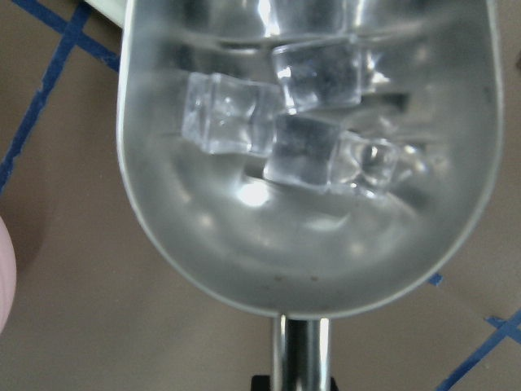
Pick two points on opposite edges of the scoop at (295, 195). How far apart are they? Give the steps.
Actual span ≈ 11.8 cm
Opposite edges: (129, 195), (489, 195)
Span in pixels = 489 − 129 = 360 px
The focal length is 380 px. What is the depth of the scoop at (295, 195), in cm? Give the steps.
Distance from the camera = focal length × actual span / span in pixels = 380 × 11.8 / 360 = 12.5 cm
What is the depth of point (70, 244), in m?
0.300
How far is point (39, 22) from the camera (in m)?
0.255
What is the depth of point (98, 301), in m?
0.313
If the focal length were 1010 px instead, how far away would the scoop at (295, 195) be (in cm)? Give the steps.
Distance from the camera = focal length × actual span / span in pixels = 1010 × 11.8 / 360 = 33.1 cm
